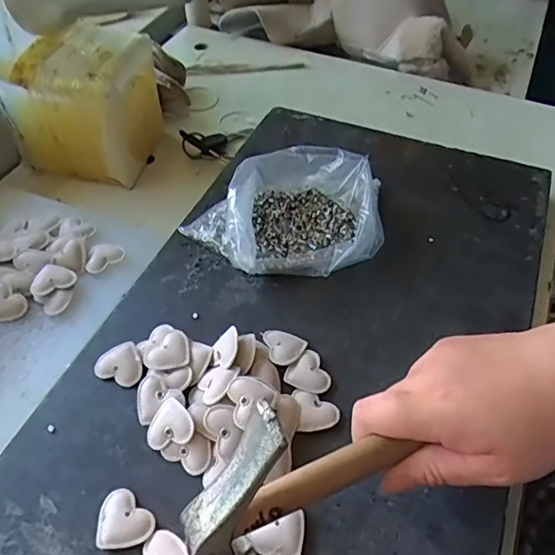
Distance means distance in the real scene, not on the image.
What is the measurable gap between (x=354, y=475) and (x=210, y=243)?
23.4 cm

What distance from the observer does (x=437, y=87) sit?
1.937 ft

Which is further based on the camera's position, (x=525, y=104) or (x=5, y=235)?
(x=525, y=104)

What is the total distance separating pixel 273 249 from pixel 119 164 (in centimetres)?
19.2

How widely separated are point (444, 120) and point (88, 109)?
0.39 m

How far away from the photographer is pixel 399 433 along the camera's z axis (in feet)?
0.82

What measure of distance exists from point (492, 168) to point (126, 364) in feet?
1.22

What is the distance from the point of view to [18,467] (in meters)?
0.31

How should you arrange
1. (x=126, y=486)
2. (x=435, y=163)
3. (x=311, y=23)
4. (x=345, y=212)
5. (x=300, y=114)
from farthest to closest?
(x=311, y=23)
(x=300, y=114)
(x=435, y=163)
(x=345, y=212)
(x=126, y=486)

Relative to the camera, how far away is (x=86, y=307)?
0.39 meters

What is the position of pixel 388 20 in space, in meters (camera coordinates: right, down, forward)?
(0.165, -0.385, 0.745)

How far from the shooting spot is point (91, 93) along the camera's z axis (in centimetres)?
43.1

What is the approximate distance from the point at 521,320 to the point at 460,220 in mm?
105

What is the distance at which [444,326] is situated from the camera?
37.3 cm

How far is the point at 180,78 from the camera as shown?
0.60 metres

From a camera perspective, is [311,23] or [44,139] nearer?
[44,139]

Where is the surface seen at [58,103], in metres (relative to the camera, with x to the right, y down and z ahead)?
(-0.194, -0.154, 0.441)

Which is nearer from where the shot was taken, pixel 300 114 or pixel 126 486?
pixel 126 486

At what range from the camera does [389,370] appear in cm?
34.9

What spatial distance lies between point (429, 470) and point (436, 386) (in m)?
0.04

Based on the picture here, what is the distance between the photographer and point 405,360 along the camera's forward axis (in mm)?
355

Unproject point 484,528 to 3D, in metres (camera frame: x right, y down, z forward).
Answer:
(0.119, 0.145, 0.287)

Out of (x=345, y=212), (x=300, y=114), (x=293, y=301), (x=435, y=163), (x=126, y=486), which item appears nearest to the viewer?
(x=126, y=486)
